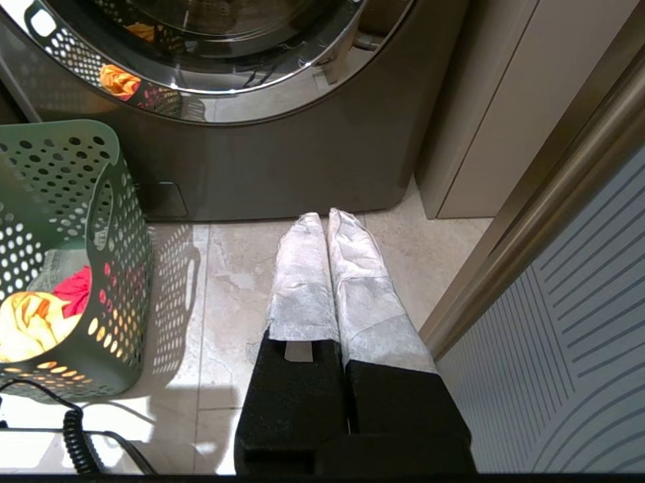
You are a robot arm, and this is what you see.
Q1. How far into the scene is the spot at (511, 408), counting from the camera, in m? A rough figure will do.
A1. 0.51 m or so.

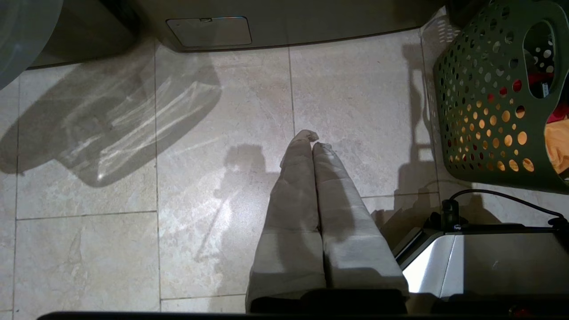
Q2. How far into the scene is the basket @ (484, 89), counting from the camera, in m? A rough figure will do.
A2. 0.50 m or so.

